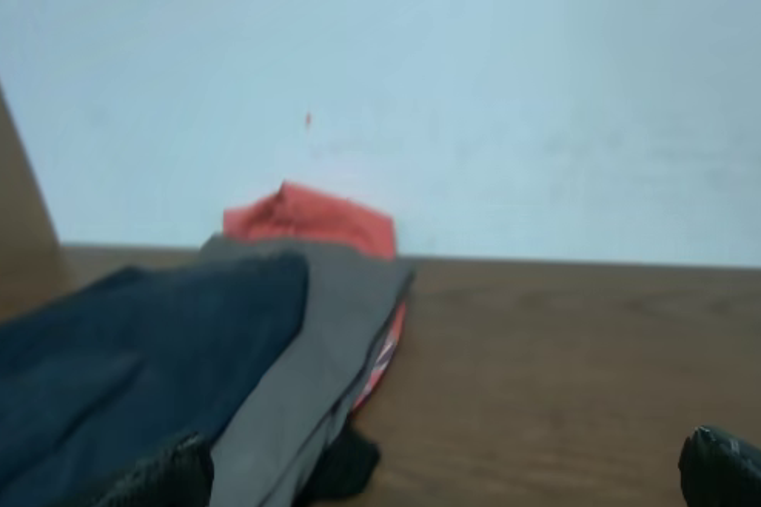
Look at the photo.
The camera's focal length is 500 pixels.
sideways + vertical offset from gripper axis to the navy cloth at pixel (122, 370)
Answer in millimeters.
left 235mm, down 144mm
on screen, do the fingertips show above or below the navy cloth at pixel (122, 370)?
below
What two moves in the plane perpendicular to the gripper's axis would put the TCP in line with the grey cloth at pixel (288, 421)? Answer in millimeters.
left 104mm, down 154mm
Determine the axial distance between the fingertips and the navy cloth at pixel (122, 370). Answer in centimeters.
21.9cm
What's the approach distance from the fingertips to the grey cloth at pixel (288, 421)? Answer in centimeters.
17.9cm
